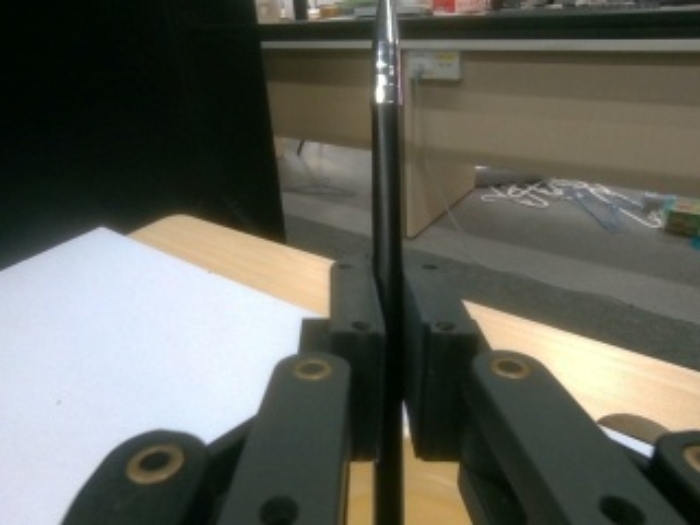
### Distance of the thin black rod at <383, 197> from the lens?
about 4.1 inches

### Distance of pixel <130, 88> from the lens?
about 35.8 inches

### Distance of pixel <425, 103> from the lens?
about 58.7 inches

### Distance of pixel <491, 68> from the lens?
about 52.5 inches

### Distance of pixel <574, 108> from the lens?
about 49.9 inches

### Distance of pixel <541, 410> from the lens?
about 2.4 inches

